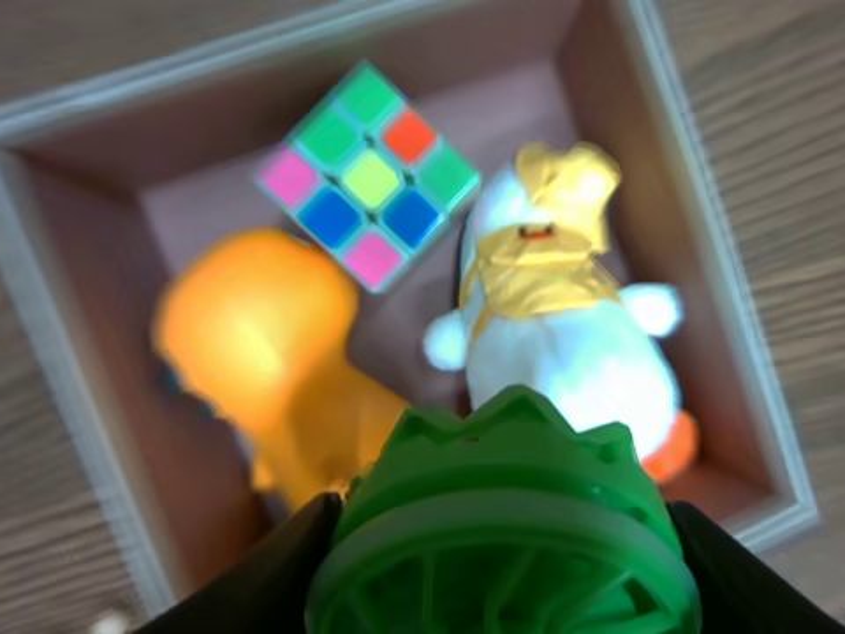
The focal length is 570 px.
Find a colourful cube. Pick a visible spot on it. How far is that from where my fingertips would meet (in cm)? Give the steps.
Where the fingertips would meet: at (503, 521), depth ≈ 9.5 cm
Colourful cube: at (368, 178), depth ≈ 19.6 cm
Forward = object depth - fingertip depth = 19.6 - 9.5 = 10.1 cm
Right of the fingertips ≈ -4.7 cm
Down from the fingertips ≈ -8.2 cm
Straight-line distance = √(forward² + right² + down²) = √(10.1² + (-4.7)² + (-8.2)²) = 13.8 cm
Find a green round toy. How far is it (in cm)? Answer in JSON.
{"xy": [504, 534], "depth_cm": 6.5}
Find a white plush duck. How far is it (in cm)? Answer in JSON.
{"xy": [551, 331], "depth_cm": 19.8}
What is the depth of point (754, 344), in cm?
18.4
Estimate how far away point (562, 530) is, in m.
0.065
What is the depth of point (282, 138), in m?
0.221
